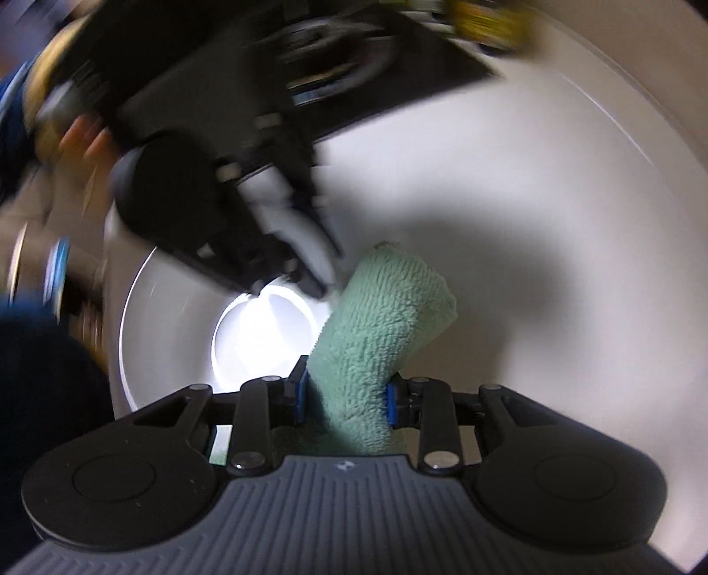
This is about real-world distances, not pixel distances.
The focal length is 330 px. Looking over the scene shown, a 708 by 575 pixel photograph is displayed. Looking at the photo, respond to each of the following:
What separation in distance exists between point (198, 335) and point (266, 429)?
0.233 m

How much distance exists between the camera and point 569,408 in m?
0.204

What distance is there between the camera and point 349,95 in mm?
347

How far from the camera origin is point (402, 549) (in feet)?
0.117

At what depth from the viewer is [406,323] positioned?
11.1 cm

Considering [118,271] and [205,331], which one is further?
[118,271]

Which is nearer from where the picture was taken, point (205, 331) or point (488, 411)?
point (488, 411)

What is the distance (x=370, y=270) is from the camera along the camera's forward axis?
0.123 meters

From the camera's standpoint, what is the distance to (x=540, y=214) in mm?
257

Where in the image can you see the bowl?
(176,319)

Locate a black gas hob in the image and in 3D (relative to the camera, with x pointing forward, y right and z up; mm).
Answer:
(354,66), at (354, 11, 289)

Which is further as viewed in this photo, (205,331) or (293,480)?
(205,331)

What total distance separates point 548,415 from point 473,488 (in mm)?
34

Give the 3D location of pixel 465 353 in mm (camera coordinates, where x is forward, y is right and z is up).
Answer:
(243, 94, -51)

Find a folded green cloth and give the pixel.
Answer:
[385, 319]

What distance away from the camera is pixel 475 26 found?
286mm

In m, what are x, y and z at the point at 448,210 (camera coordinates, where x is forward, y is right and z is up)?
(0.283, 0.094, 0.072)

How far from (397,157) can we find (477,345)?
20.0cm

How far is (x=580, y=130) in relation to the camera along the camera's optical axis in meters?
0.265

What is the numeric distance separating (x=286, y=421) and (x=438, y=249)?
8.62 inches
